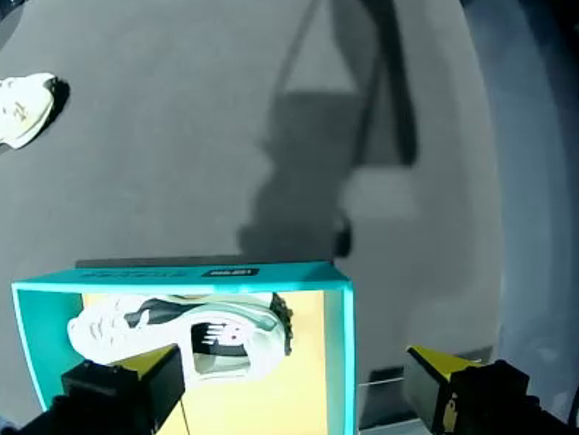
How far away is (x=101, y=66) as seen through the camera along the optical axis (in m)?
0.385

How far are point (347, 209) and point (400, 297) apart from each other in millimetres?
137

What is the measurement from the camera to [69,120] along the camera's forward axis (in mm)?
383

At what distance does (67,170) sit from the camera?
1.251ft

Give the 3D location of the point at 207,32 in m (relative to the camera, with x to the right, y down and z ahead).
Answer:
(-0.123, -0.274, 0.387)

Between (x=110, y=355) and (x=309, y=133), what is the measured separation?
1.236 ft

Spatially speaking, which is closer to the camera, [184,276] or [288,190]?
[184,276]

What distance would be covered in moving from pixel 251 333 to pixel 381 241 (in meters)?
0.208

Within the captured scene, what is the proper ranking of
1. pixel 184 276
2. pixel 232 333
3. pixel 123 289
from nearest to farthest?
pixel 123 289 → pixel 184 276 → pixel 232 333

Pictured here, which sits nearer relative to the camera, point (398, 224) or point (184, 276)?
point (184, 276)

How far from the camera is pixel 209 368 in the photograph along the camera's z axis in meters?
0.300

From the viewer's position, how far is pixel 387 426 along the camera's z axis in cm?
37.1

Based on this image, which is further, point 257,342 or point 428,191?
point 428,191

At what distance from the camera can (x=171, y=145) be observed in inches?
15.10

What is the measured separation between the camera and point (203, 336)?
32.4cm

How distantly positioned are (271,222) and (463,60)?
15.57 inches

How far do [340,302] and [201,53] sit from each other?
377mm

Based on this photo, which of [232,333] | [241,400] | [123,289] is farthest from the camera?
[241,400]

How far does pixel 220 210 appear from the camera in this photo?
1.254 feet

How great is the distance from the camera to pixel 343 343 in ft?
0.825

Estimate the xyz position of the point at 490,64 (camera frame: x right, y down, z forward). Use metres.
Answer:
(0.488, -0.392, 0.578)

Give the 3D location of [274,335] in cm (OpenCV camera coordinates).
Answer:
(-1.5, 11.2, 28.2)

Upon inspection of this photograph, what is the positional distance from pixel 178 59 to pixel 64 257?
33.8 centimetres
